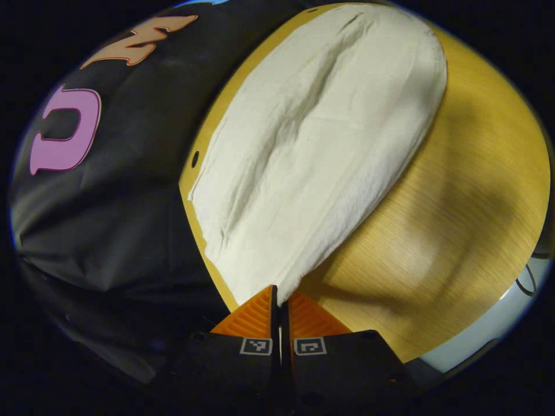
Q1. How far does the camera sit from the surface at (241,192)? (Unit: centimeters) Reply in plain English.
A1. The z-distance from the camera to the surface at (241,192) is 22.1 centimeters.

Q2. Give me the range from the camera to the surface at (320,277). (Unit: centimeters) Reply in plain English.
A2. The camera sees the surface at (320,277) at a depth of 14.8 centimeters.

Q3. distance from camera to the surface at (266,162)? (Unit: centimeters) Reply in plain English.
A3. The estimated depth of the surface at (266,162) from the camera is 20.7 centimeters.

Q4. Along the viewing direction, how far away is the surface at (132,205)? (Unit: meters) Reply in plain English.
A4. The camera is separated from the surface at (132,205) by 0.467 meters.

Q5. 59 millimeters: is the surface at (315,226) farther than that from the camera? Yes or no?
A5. Yes

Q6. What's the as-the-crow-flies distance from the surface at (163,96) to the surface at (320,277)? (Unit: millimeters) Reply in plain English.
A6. A string stretched from the surface at (163,96) to the surface at (320,277) would measure 609 millimeters.

